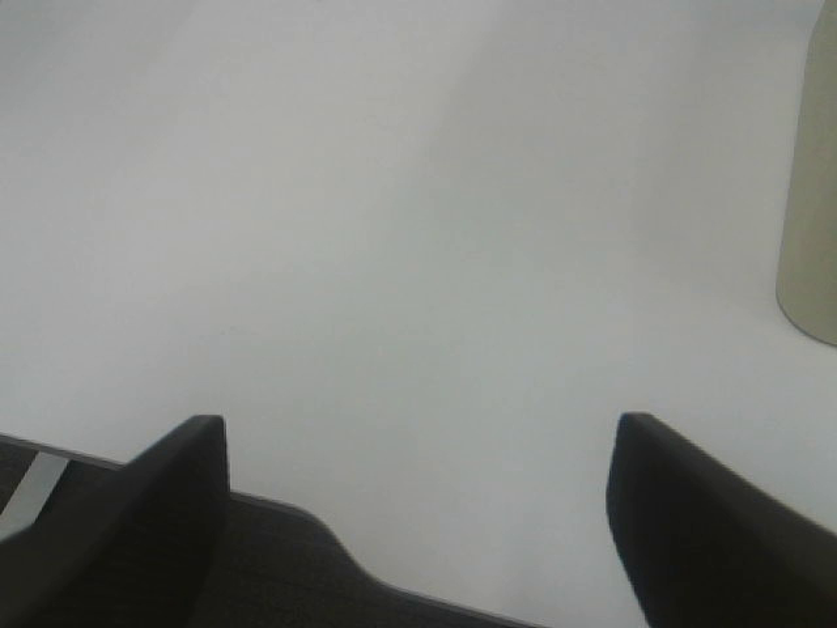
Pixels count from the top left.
Q: Which way is the beige rounded container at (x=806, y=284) from the fingertips, left or right, and how far?
A: Right by 8.5 inches.
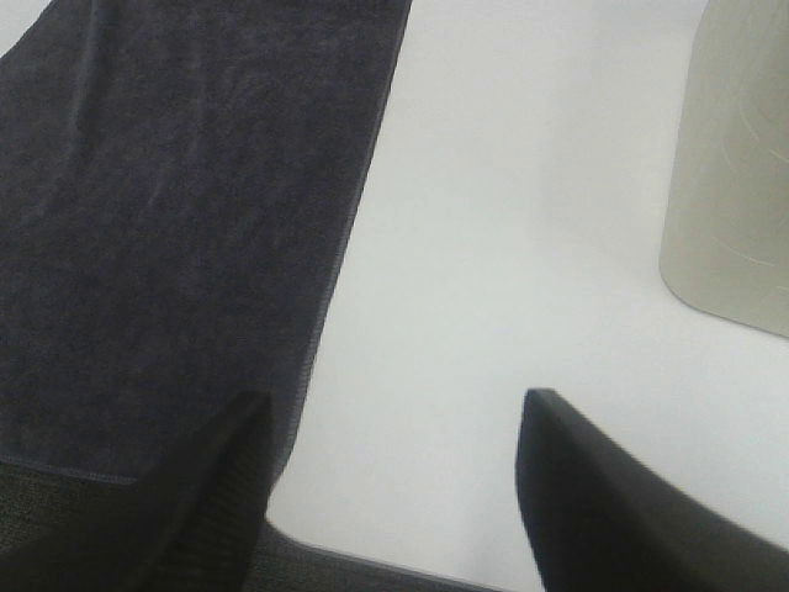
Q: Which way is the beige rounded container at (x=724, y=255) from the fingertips, left or right, and how far?
A: Right by 7.3 inches.
